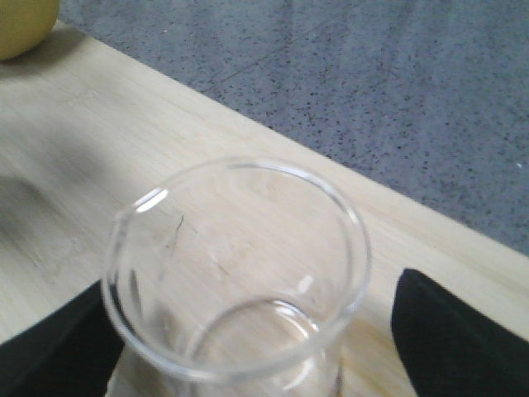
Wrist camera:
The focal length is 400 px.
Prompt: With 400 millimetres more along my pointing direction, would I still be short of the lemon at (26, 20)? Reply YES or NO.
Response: NO

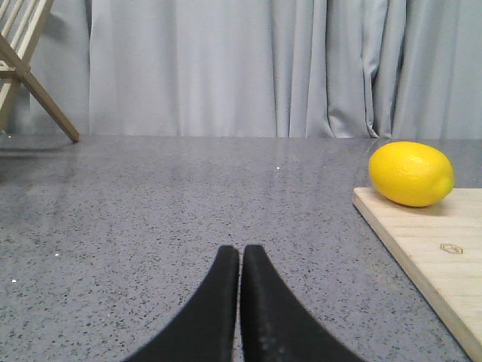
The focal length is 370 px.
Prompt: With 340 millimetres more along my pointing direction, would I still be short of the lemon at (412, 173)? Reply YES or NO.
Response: NO

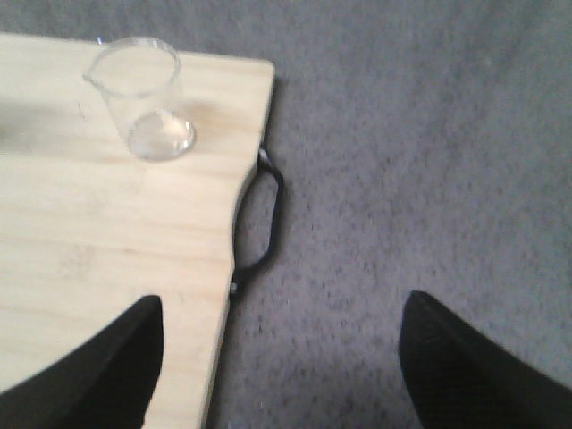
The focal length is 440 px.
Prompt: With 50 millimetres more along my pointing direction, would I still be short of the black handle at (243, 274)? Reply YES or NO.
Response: YES

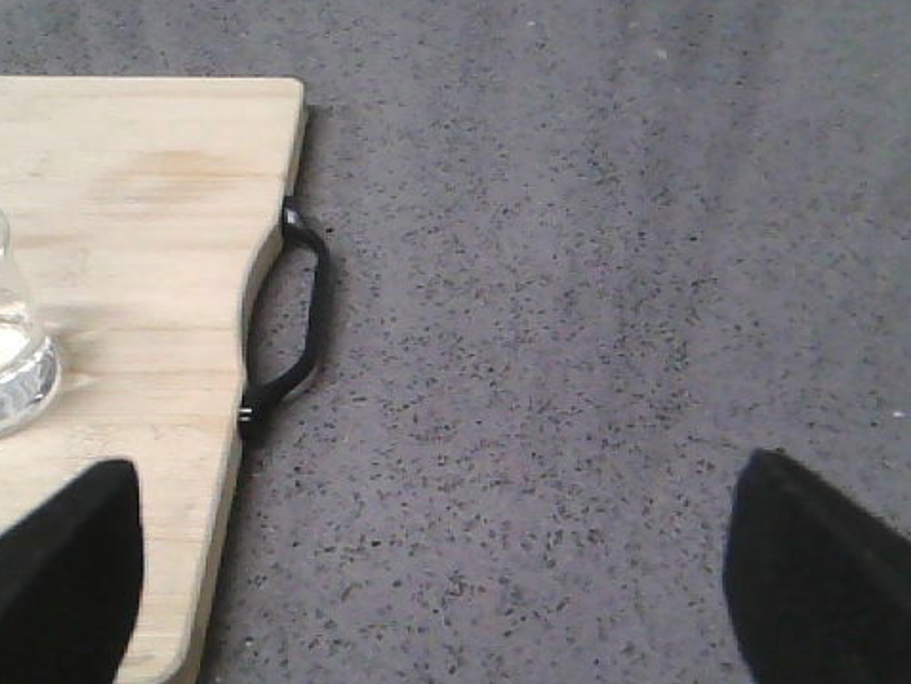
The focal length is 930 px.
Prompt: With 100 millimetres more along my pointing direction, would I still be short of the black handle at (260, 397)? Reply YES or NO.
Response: YES

